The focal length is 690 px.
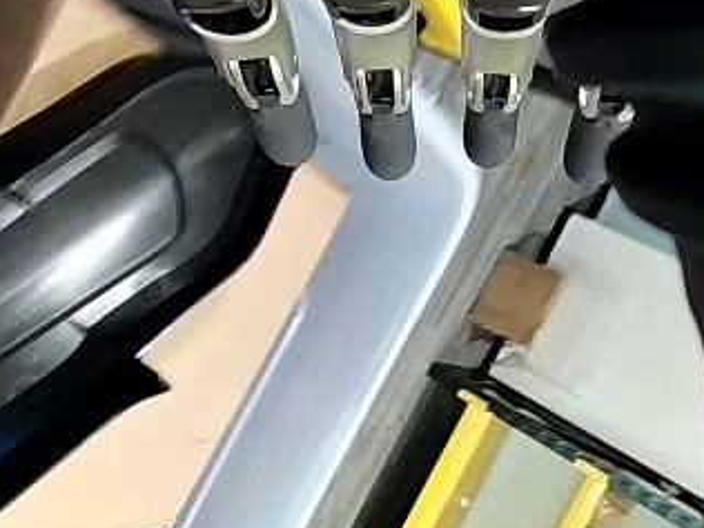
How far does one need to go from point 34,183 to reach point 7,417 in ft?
0.389

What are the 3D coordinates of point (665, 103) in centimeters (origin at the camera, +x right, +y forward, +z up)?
(2.7, 5.9, 1.4)

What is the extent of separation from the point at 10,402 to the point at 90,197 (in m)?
0.107

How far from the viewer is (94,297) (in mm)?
342

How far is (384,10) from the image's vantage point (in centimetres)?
13.9

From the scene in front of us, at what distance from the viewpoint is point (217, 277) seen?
38.3 cm

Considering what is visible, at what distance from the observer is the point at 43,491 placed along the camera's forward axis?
1.248ft

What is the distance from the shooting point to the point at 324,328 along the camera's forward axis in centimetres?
48.6

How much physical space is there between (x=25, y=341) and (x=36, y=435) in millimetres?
53

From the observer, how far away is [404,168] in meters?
0.195

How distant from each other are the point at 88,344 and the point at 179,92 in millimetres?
129

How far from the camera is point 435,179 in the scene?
0.443 m

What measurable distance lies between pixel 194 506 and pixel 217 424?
0.219ft

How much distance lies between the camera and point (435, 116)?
0.389 meters

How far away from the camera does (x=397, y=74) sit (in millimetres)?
160

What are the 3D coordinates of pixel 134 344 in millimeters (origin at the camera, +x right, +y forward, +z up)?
(-109, 364, -42)

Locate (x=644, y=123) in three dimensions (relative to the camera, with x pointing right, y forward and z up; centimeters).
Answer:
(2.7, 6.3, 1.3)

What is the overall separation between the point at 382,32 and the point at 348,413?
362 mm
